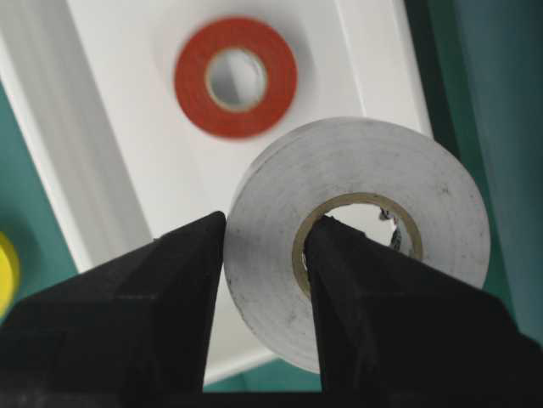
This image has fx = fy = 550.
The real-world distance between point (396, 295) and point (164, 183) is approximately 26.7 cm.
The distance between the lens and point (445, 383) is 7.7 cm.
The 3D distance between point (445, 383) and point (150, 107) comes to 28.5 cm.
